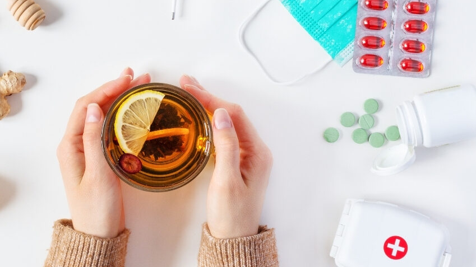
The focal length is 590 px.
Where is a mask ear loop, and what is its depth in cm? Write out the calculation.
Pixel: (257, 60)
Endpoints: (244, 20), (299, 80)
Span in the image = √((299 - 244)² + (80 - 20)²) = 81 px
Real span ≈ 8.1 cm
Depth = focal length × real span / span in the image = 590 × 8.1 / 81 = 59.0 cm
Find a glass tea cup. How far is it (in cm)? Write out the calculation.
Pixel: (164, 140)
Endpoints: (119, 177), (203, 107)
Span in the image = √((203 - 119)² + (177 - 107)²) = 109 px
Real span ≈ 8.9 cm
Depth = focal length × real span / span in the image = 590 × 8.9 / 109 = 48.2 cm
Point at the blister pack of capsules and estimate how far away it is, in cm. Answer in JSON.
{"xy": [395, 23], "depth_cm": 58.9}
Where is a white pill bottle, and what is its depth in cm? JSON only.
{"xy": [432, 124], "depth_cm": 55.3}
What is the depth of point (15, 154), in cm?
58.9
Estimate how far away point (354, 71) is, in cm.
58.8
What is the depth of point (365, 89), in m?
0.590
